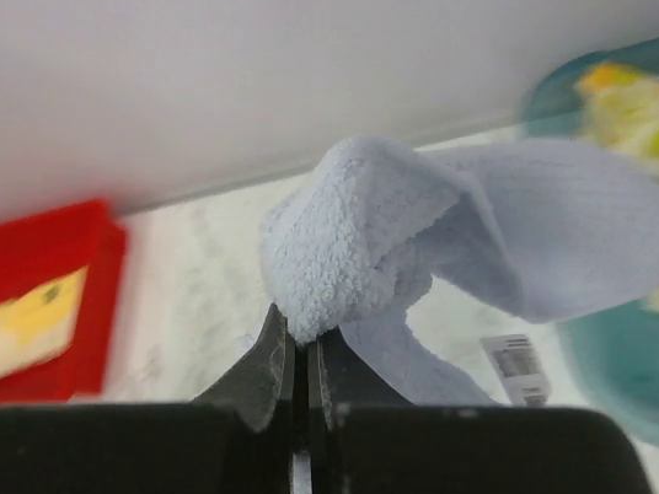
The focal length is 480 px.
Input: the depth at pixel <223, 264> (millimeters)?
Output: I'd say 649 mm.
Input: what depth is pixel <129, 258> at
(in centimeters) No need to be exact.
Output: The camera is 72 cm from pixel <129, 258>.
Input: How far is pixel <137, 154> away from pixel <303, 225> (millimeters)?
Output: ~583 mm
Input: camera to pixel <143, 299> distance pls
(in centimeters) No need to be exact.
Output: It's roughly 68 cm from the lens.
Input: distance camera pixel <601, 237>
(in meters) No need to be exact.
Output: Depth: 0.17 m.
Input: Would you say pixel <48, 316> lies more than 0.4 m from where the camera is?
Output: Yep.
